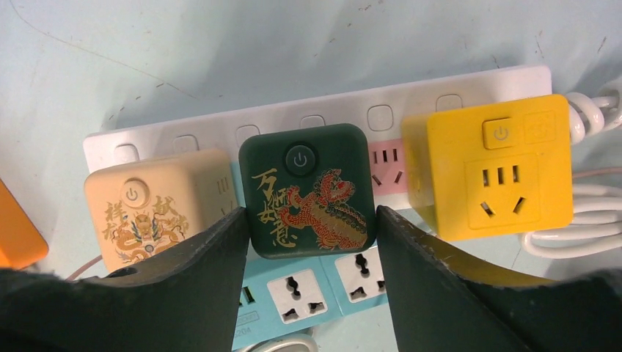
Could you work out the 3D offset from the gripper's fingertips to the white power strip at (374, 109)? Three numbers please, in cm, along the camera axes: x right, y down, z forward. -> (3.8, -5.9, 4.4)
